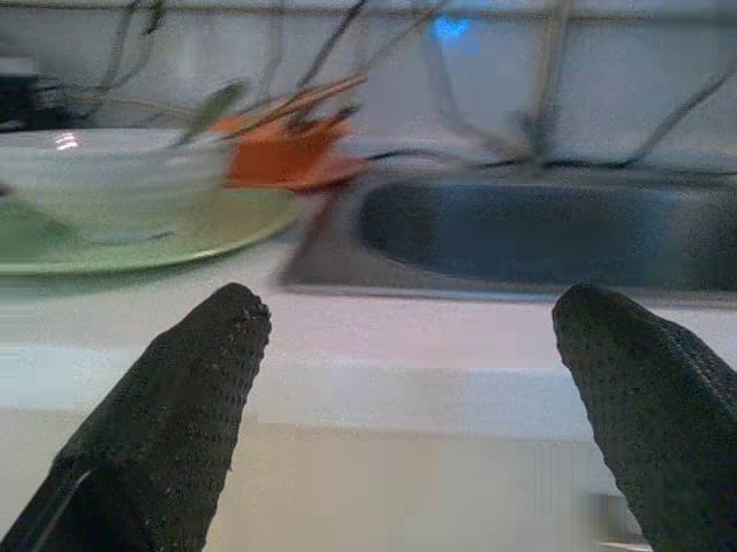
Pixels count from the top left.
Q: Length of the straight line joining the surface at <706, 498> and the surface at <160, 460> (cm)? A rough figure will do.
A: 7 centimetres
Q: how far past the surface at <160, 460> is the surface at <515, 313>, depth-wise
[cm] A rough figure will do.
A: 18 centimetres
Q: Please identify which of the surface at <706, 498> and the surface at <432, 288> is nearest the camera.
A: The surface at <706, 498>
Q: The surface at <19, 357> is less than 30 centimetres from camera, true? (Y/N)
A: Y
